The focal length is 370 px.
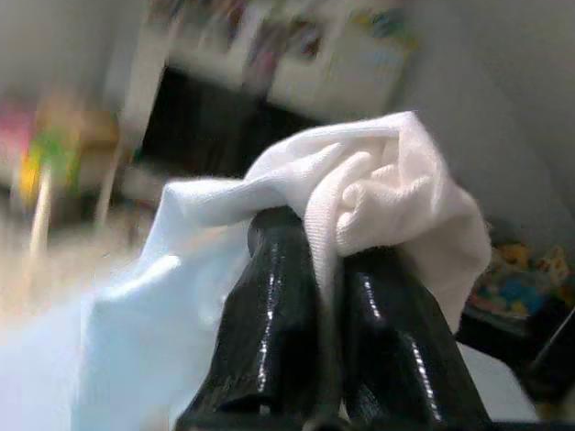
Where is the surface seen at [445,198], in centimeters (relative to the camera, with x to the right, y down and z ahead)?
(3.0, -0.3, 7.0)

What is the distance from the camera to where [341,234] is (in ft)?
0.217

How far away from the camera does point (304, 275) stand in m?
0.061

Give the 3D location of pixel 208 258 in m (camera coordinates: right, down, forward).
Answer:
(-0.023, 0.012, 0.108)

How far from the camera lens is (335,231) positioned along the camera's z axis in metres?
0.067

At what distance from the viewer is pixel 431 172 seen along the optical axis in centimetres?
7.2

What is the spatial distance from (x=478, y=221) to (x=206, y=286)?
0.071 metres

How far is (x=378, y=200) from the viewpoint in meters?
0.067

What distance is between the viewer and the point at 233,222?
101mm

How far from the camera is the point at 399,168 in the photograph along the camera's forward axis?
7.8 cm

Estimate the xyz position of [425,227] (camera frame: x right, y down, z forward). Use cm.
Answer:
(2.6, 0.2, 7.1)

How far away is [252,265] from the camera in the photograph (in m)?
0.065

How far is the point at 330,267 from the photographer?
6.5 cm
